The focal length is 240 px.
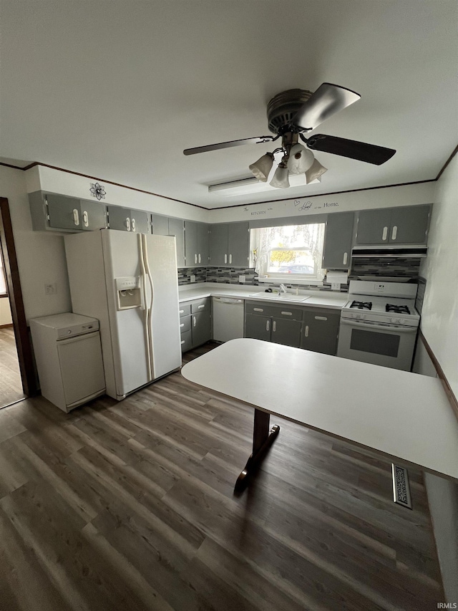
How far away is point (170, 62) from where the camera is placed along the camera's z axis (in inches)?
41.9

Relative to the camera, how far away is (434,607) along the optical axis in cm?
105

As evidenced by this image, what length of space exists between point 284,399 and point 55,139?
2.38 meters

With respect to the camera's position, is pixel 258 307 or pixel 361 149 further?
pixel 258 307

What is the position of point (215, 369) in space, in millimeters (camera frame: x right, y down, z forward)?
(-83, 381, 1422)

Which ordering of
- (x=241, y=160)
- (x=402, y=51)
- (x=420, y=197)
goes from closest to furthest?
(x=402, y=51), (x=241, y=160), (x=420, y=197)

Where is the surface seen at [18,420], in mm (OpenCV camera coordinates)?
(-2016, 1095, 2275)

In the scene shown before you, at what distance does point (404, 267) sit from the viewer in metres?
3.03

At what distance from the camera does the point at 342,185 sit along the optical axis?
2.93m

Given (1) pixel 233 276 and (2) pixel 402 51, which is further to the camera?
(1) pixel 233 276

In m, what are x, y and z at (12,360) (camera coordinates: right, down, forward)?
(-3.23, 0.82, 3.55)

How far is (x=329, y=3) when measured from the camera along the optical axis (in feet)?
2.67

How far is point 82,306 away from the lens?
2.69 m

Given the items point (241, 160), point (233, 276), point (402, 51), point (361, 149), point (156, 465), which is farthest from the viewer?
point (233, 276)

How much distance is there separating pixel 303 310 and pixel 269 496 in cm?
219

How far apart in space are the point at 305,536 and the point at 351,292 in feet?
8.96

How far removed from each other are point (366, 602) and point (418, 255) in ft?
9.71

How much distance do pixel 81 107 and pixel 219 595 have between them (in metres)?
2.64

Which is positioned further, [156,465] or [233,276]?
[233,276]

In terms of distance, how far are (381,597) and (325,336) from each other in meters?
2.28

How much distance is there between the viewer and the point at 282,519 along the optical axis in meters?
1.41

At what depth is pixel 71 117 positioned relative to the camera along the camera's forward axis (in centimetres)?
149

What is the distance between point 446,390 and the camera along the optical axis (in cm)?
124
